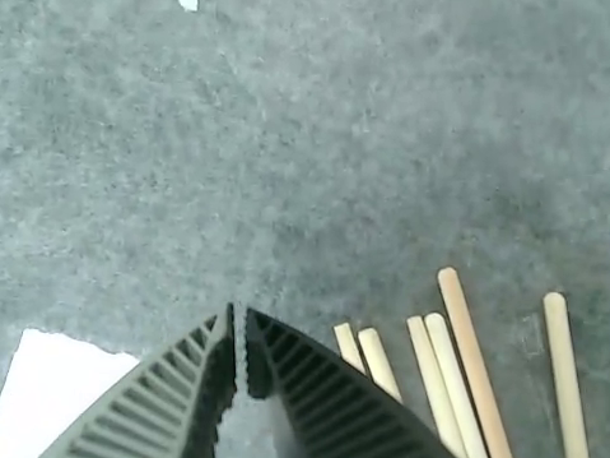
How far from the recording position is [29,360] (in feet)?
0.561

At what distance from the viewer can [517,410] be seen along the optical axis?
0.173 meters

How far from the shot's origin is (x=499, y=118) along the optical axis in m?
0.175

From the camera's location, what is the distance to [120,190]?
0.173 meters

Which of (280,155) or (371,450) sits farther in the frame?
(280,155)

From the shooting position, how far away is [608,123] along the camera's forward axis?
175 mm

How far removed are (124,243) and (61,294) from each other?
0.024 m

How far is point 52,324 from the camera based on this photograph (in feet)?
0.562

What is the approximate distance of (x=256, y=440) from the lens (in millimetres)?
171

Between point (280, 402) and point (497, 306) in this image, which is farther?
point (497, 306)

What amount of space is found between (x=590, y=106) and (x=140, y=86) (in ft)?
0.442

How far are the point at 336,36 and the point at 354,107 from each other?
0.022 metres

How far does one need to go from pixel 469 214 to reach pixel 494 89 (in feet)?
0.125

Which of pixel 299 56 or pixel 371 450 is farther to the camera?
pixel 299 56

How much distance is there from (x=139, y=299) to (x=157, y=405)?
0.267 ft

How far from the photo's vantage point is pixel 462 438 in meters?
0.166

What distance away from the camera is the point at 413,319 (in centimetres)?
17.0

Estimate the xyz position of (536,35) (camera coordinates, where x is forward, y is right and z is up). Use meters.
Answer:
(0.176, 0.069, 0.058)

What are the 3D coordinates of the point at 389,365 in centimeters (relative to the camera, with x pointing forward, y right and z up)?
(17.0, 2.5, -4.0)

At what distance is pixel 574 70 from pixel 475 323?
0.081 metres

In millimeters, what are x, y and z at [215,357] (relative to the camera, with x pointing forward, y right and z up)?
(112, -17, -25)
